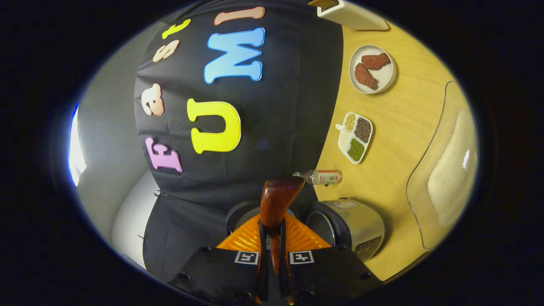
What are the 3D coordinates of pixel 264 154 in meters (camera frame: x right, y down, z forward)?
(-0.045, -0.007, 0.771)

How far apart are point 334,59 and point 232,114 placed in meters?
0.613

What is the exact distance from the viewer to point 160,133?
68.4 cm

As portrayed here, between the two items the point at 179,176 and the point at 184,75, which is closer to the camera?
the point at 184,75

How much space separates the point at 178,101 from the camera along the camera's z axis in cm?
60.7

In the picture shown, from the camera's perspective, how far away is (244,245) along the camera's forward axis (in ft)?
0.255

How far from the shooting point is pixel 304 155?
2.506 ft

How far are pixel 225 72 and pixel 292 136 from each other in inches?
20.55

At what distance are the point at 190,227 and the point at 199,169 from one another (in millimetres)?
613

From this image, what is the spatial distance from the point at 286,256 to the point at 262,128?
2.212 ft

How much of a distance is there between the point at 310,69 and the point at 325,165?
1.796 feet

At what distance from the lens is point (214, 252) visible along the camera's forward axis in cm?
5.8

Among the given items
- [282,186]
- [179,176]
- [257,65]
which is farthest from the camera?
[179,176]

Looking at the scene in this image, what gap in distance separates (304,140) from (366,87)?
463 millimetres

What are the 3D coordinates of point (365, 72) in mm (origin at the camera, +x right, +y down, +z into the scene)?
(276, -280, 260)

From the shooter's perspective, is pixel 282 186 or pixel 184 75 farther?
pixel 184 75

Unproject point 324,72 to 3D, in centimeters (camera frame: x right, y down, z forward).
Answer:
(24.6, -44.9, 50.6)

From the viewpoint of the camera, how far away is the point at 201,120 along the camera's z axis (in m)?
0.672

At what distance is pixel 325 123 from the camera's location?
0.651m

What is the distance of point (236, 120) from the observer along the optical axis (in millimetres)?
651

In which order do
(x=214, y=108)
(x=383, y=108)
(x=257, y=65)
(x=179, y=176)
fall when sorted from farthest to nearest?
(x=179, y=176) > (x=214, y=108) > (x=257, y=65) > (x=383, y=108)

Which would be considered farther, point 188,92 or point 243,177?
point 243,177

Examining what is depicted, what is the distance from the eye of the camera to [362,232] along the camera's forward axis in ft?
0.582
